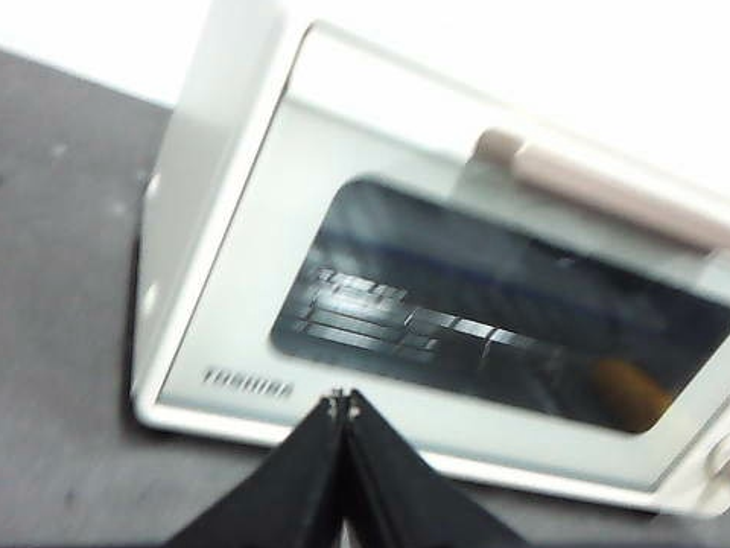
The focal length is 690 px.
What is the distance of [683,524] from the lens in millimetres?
463

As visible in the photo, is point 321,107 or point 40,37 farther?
point 40,37

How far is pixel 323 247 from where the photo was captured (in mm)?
263

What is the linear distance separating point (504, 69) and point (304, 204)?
87 mm

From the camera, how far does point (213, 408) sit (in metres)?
0.297

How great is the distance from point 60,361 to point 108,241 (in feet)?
0.438

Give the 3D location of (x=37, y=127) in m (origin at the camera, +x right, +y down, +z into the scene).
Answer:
(-0.261, -0.117, 0.546)

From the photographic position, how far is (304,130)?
0.232 meters

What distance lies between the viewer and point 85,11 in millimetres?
664

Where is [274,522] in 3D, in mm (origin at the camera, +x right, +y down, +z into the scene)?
(-11, 30, 83)

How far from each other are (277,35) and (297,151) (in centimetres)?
3.8

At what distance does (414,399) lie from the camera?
32.1 cm

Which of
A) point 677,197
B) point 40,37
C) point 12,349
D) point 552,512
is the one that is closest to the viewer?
point 677,197

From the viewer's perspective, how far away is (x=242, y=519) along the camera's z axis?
0.083 metres

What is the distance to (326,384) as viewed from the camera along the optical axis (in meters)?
0.303

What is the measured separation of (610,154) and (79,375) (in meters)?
0.257

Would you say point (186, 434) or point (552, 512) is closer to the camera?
point (186, 434)
